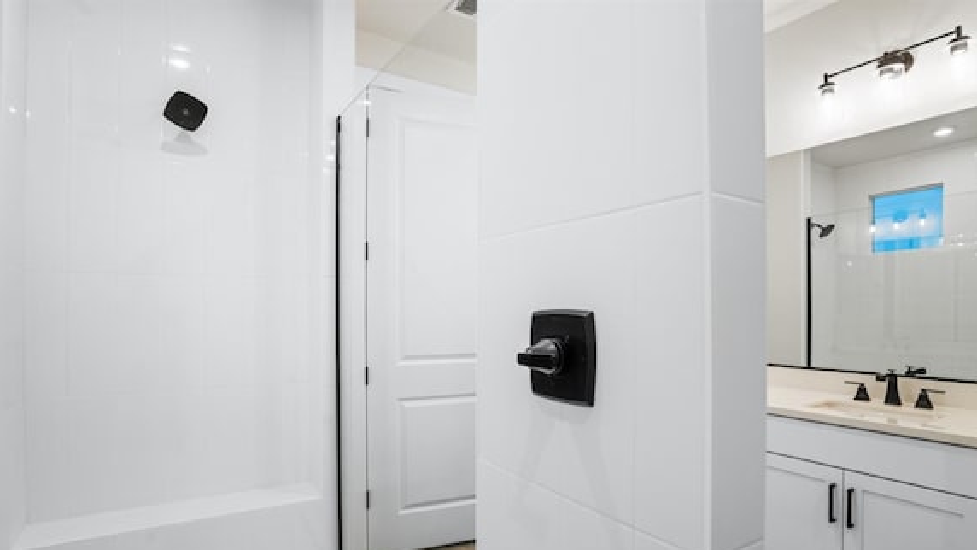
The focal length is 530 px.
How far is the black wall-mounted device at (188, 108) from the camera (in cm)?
195.5
